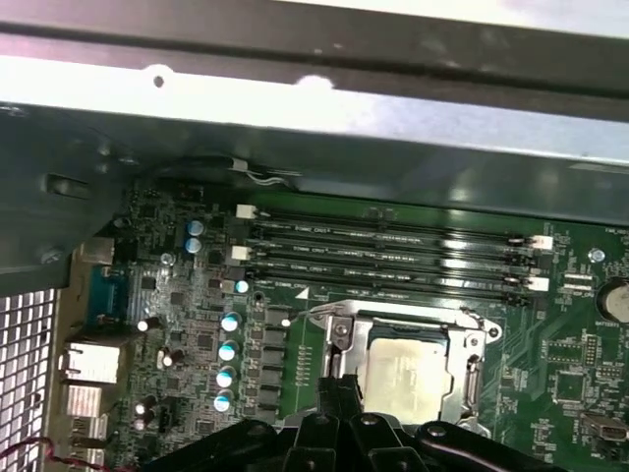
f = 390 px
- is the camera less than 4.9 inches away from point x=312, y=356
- No.
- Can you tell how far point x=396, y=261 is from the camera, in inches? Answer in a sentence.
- The estimated depth of point x=396, y=261 from the camera is 8.1 inches.
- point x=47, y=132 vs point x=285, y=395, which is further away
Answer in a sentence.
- In this photo, of point x=47, y=132 and point x=285, y=395, the more distant one is point x=285, y=395.
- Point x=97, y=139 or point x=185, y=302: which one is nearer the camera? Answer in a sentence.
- Looking at point x=97, y=139 and point x=185, y=302, what sits nearer the lens is point x=97, y=139.
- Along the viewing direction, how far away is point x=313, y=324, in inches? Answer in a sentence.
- Point x=313, y=324 has a depth from the camera of 8.1 inches.
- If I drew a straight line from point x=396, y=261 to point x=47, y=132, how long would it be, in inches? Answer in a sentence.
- As the crow flies, point x=396, y=261 to point x=47, y=132 is 6.3 inches.
